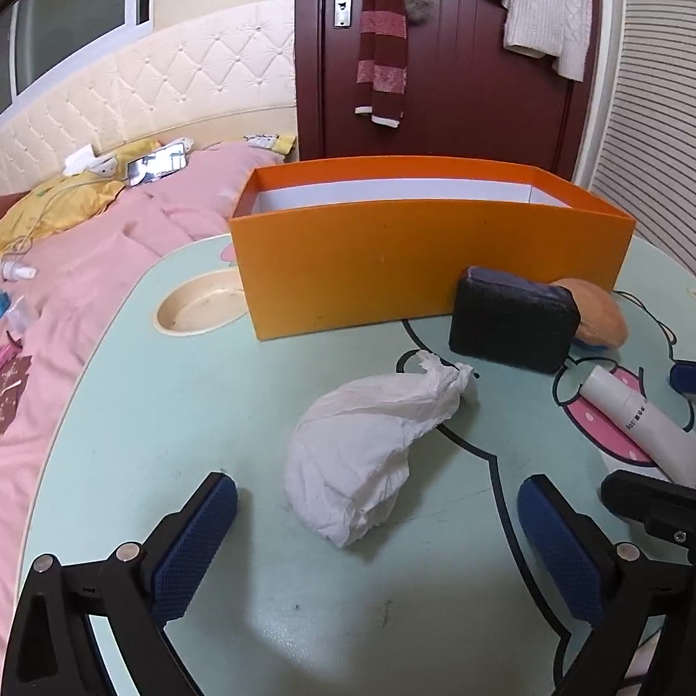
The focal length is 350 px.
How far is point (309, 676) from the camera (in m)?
0.073
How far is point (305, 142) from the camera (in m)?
0.751
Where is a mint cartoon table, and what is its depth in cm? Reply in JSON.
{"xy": [150, 430], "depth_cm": 13.4}
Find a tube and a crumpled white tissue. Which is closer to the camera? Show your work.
Tube: at (644, 423), depth ≈ 11.7 cm
Crumpled white tissue: at (366, 447), depth ≈ 9.4 cm
Compare the depths: 9.4 < 11.7
Answer: crumpled white tissue
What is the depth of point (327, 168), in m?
0.221
